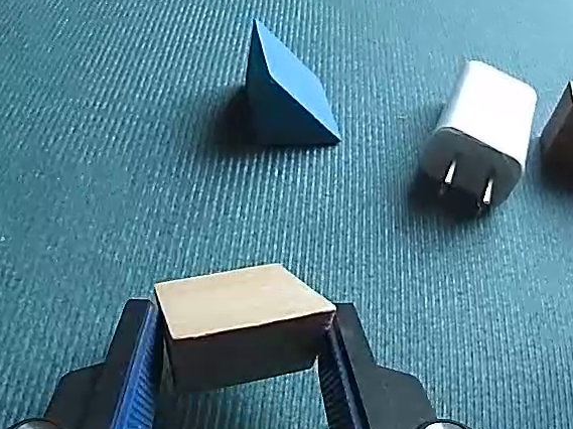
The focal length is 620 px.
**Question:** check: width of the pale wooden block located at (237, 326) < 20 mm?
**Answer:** no

